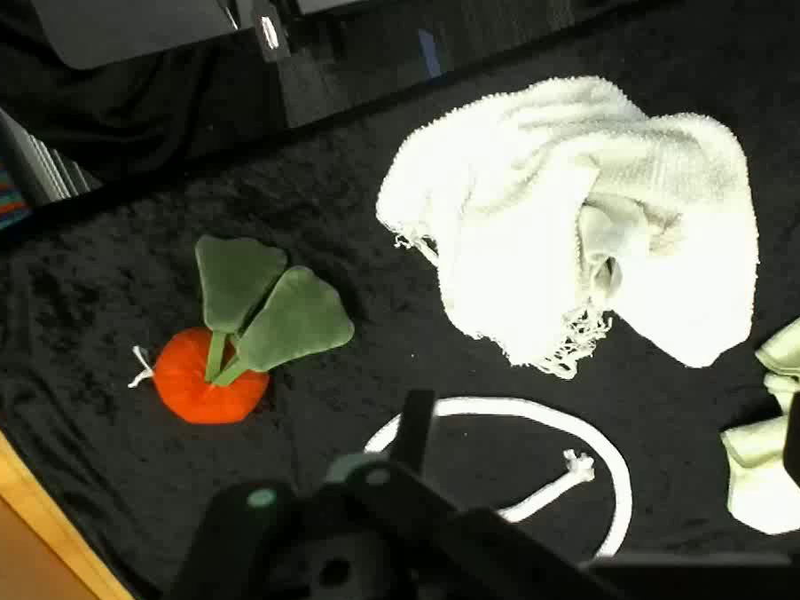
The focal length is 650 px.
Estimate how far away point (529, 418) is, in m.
0.54
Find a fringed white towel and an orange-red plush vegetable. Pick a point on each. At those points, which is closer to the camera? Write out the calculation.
Fringed white towel: pixel (570, 202), depth ≈ 39.9 cm
Orange-red plush vegetable: pixel (203, 402), depth ≈ 47.7 cm
Depths: 39.9 < 47.7
Closer to the camera: fringed white towel
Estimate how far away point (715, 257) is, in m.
0.42
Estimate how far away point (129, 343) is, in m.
0.55
